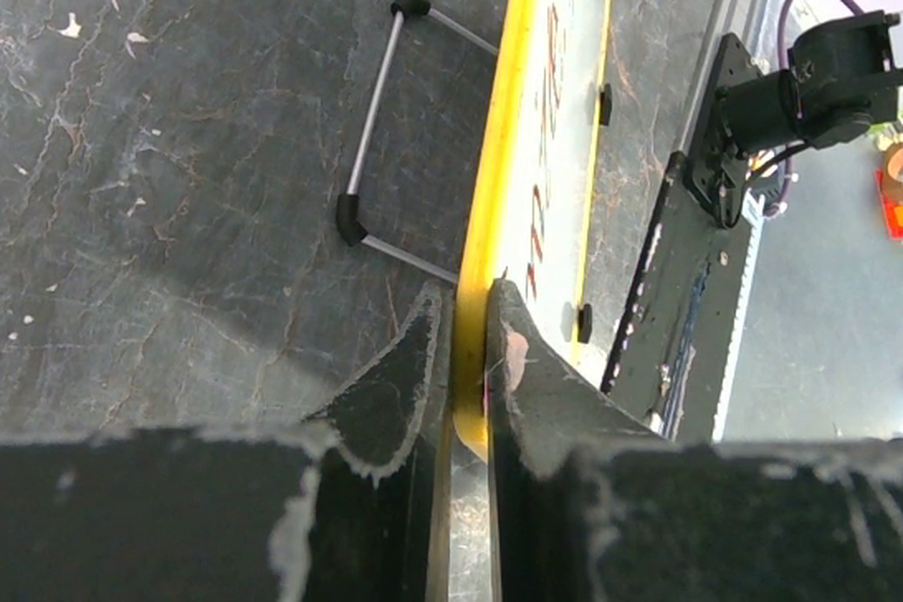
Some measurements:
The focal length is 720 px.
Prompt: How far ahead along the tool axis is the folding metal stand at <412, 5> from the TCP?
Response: 0.27 m

